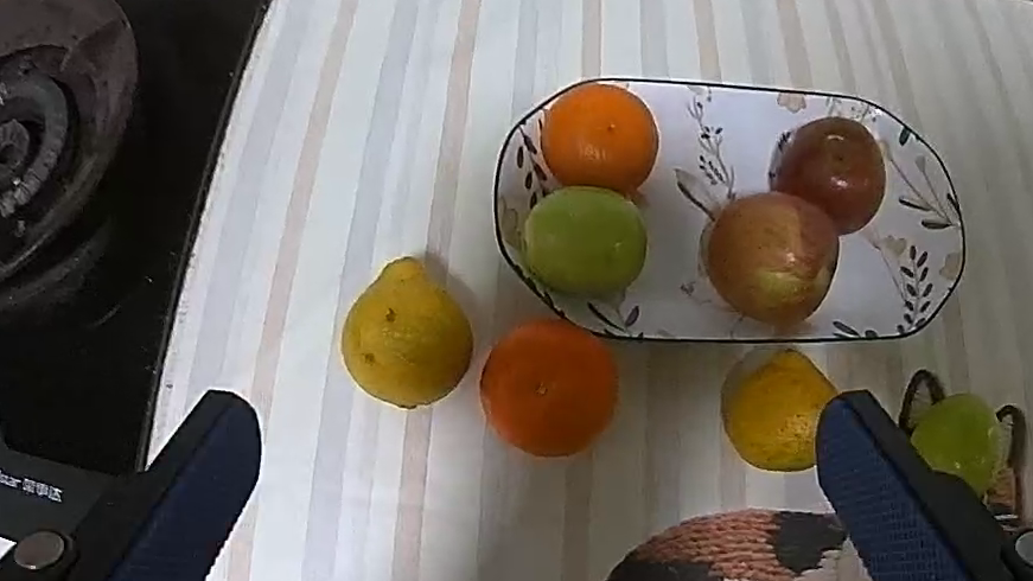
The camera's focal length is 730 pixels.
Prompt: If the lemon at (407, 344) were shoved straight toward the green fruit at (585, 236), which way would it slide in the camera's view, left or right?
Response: Right

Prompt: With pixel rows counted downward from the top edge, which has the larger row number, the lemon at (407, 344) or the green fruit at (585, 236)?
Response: The lemon

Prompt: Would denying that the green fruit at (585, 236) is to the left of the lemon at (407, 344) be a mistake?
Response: No

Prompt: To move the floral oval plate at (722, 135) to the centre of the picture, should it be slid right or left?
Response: Left

